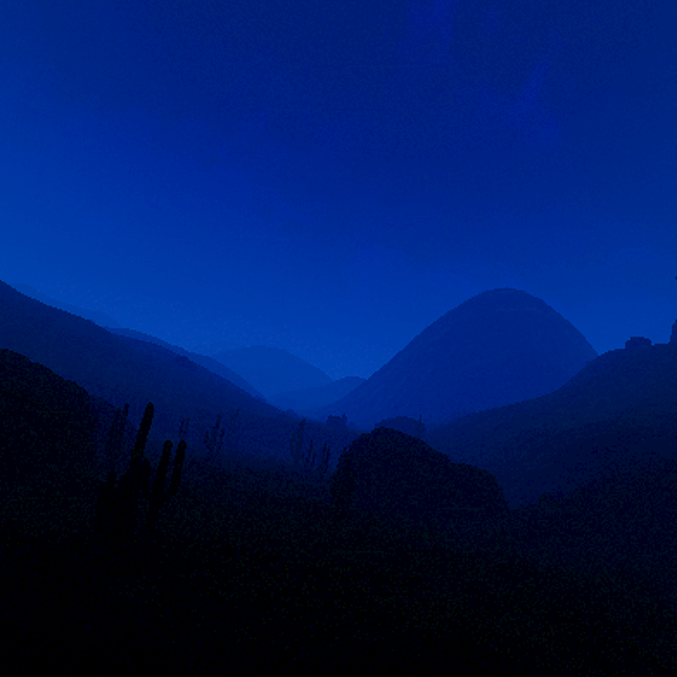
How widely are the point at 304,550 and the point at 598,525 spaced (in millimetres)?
20088

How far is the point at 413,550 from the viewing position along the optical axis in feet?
69.2

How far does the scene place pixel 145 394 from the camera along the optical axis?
7251 centimetres

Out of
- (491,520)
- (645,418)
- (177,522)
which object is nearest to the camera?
(177,522)

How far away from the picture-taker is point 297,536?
2094cm

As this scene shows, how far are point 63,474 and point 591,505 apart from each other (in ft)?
94.2

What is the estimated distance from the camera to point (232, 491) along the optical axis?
97.2 ft

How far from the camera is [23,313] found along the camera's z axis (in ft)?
254

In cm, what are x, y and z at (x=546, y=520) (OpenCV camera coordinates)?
(1177, 1032, 3242)

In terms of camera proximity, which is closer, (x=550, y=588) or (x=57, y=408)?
(x=550, y=588)

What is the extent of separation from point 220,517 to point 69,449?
26.8ft

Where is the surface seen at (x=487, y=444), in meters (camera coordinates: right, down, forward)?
(18.01, 12.81, 68.56)

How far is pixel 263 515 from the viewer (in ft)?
78.4

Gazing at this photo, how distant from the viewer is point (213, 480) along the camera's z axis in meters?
32.0

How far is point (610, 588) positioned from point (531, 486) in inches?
1239

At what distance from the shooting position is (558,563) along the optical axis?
25.5 meters

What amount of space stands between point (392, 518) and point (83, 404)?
56.8 feet

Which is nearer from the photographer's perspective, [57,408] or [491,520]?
[57,408]

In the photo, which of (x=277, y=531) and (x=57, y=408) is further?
(x=57, y=408)

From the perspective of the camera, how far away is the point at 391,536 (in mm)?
24784

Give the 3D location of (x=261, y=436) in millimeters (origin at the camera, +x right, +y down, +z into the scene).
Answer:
(-11086, 13797, 78881)

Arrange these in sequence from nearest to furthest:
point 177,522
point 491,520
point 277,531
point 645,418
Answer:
point 177,522 → point 277,531 → point 491,520 → point 645,418

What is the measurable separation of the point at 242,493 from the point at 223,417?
166 feet
